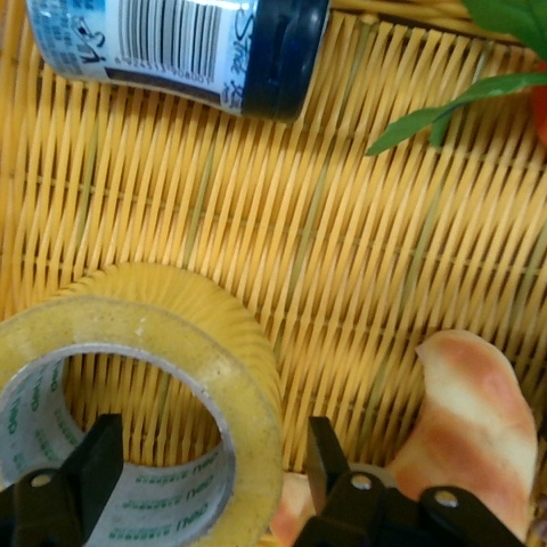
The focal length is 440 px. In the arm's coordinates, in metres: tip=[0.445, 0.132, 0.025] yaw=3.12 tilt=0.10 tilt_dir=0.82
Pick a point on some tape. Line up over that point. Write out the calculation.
Tape: pixel (250, 416)
Going straight down, the gripper lands at: (225, 401)
Error right in the picture ≈ 0.014 m
Error up in the picture ≈ 0.021 m (measured parallel to the ground, though from here the point appears below the landing spot)
Picture right, in the arm's axes = (cos(yaw), sin(yaw)) = (cos(3.12), sin(3.12)) = (-1.000, 0.022)
Picture up, in the arm's axes = (-sin(yaw), cos(yaw)) = (-0.022, -1.000)
Move = error right · picture right + error up · picture up = 0.014 · (-1.000, 0.022) + 0.021 · (-0.022, -1.000) = (-0.014, -0.021) m
Target = tip + move = (0.445, 0.132) + (-0.014, -0.021) = (0.431, 0.111) m
Length of the move = √((-0.014)² + (-0.021)²) = 0.025 m
Lined up already (within 0.02 m)? 0.025 ≥ 0.02, so no
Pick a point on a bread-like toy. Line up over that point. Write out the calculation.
Bread-like toy: pixel (465, 423)
Going straight down, the gripper lands at: (225, 401)
Error right in the picture ≈ 0.089 m
Error up in the picture ≈ 0.006 m (measured parallel to the ground, though from here the point appears below the landing spot)
Picture right, in the arm's axes = (cos(yaw), sin(yaw)) = (cos(3.12), sin(3.12)) = (-1.000, 0.022)
Picture up, in the arm's axes = (-sin(yaw), cos(yaw)) = (-0.022, -1.000)
Move = error right · picture right + error up · picture up = 0.089 · (-1.000, 0.022) + 0.006 · (-0.022, -1.000) = (-0.089, -0.004) m
Target = tip + move = (0.445, 0.132) + (-0.089, -0.004) = (0.356, 0.128) m
Length of the move = √((-0.089)² + (-0.004)²) = 0.089 m
Lined up already (within 0.02 m)? 0.089 ≥ 0.02, so no
